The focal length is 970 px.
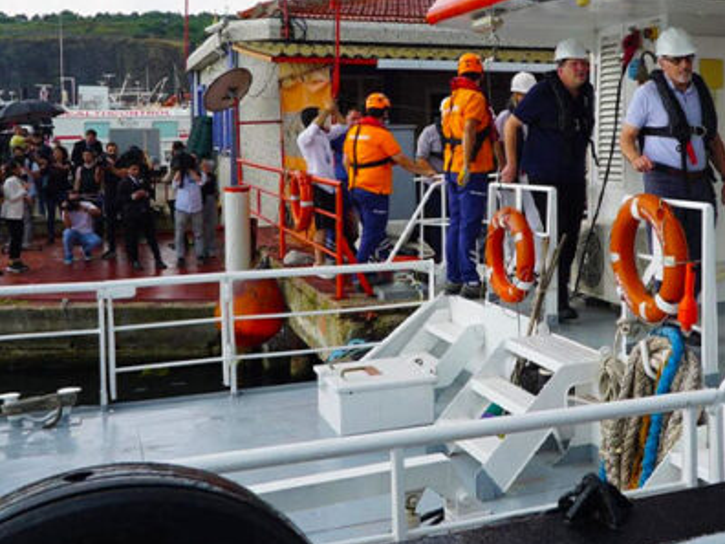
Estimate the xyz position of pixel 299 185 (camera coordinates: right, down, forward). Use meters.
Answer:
(-0.67, -0.93, 10.69)

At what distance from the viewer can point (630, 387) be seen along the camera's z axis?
4.26 meters

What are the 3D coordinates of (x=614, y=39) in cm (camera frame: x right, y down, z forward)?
(179, -166, 672)

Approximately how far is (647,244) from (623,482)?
7.97ft

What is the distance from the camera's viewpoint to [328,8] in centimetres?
1698

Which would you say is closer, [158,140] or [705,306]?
[705,306]

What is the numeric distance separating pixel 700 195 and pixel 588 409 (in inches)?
109

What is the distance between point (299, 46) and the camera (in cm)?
1575

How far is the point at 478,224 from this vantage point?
7.07 metres

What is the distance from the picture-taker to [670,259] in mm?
4147

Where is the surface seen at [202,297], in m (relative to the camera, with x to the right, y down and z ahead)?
(-2.09, 0.33, 13.32)

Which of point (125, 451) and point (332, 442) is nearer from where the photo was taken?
point (332, 442)

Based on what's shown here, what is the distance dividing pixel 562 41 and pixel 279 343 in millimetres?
7186

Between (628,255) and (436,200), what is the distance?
21.4 feet

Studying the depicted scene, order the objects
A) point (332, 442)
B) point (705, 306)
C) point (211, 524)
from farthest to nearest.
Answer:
point (705, 306), point (332, 442), point (211, 524)

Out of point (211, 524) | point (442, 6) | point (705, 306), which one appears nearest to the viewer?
point (211, 524)

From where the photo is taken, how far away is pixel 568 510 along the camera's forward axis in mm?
2136

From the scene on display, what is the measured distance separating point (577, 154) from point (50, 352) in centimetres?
1017

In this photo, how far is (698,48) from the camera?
596cm

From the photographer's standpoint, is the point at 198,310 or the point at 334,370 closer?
the point at 334,370

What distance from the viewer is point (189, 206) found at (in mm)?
14784

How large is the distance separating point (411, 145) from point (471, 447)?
10.4 metres

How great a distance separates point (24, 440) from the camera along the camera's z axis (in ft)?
19.4
